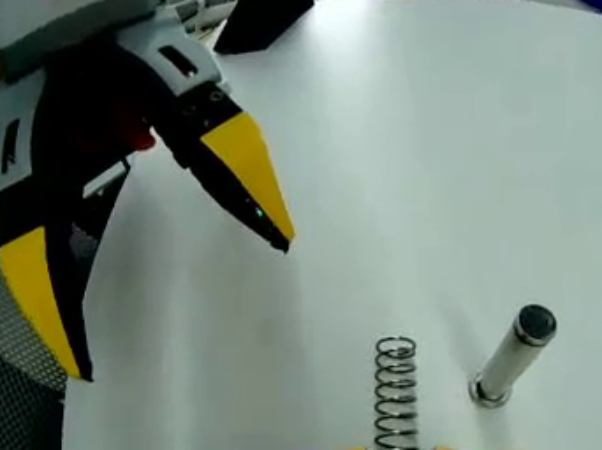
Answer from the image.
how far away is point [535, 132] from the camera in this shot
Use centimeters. roughly 22.0 cm
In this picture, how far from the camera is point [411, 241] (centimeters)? roughly 17.4 cm
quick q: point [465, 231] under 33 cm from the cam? yep
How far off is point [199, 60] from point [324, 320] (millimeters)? roughly 121 mm
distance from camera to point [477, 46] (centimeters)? roughly 33.9 cm
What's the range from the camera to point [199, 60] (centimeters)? roughly 13.8 cm
